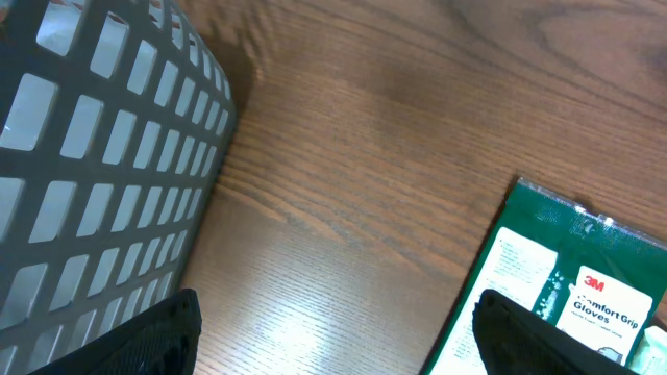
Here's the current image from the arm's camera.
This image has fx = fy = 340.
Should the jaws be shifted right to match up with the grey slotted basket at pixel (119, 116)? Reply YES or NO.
NO
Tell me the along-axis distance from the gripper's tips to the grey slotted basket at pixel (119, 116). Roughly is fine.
Close to 8 cm.
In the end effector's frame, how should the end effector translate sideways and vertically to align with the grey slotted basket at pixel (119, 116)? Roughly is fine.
Go 10 cm left and 3 cm up.
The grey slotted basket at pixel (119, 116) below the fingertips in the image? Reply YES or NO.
NO.
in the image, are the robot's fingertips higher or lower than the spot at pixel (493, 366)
The robot's fingertips are higher in the image.
